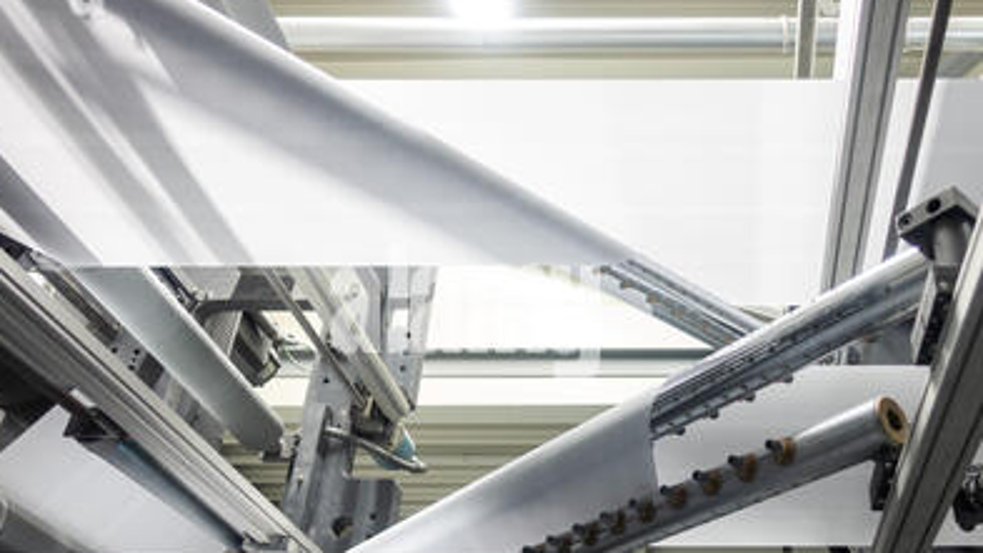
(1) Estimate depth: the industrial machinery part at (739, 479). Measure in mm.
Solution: 1916 millimetres
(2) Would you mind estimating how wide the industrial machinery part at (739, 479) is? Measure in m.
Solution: 0.092 metres
